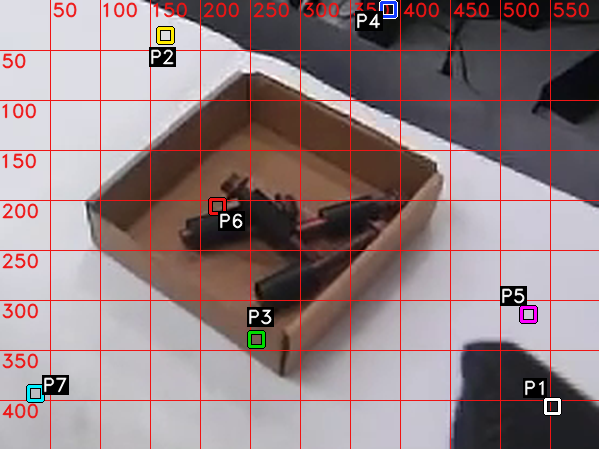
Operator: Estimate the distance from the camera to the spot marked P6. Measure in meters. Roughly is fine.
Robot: Approximately 0.67 m
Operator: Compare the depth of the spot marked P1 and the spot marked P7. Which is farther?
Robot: The spot marked P7
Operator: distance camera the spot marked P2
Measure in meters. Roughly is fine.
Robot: Approximately 0.78 m
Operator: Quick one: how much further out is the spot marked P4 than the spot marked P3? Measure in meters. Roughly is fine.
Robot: Approximately 1.21 m
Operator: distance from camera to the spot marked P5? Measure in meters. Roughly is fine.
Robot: Approximately 0.62 m
